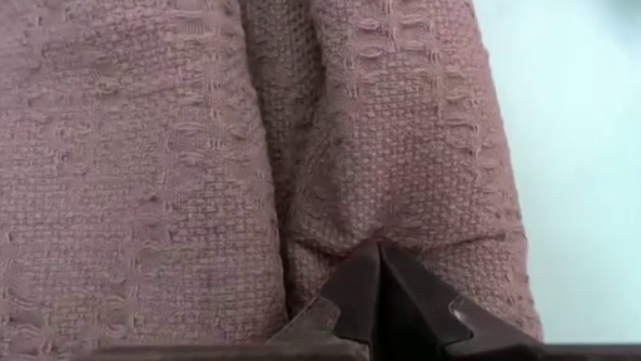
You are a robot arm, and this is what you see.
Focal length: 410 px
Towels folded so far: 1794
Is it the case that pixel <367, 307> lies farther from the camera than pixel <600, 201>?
no
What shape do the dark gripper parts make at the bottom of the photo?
They come together in a pointed, roughly triangular shape.
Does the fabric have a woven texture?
Yes, it does.
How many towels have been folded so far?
So far, 1794 towels have been folded.
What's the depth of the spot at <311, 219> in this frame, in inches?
4.4 inches
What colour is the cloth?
Dusty pink or mauve.
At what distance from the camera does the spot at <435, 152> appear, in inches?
4.2 inches
